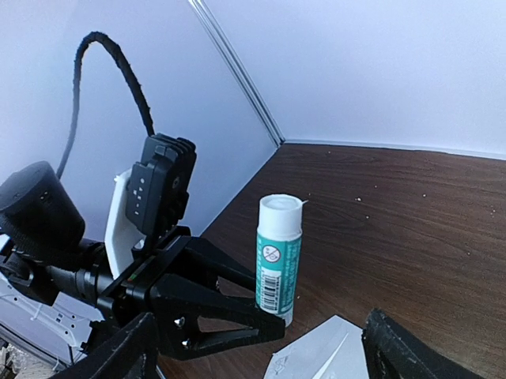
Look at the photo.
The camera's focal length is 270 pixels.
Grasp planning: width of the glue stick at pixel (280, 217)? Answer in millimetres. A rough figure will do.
22
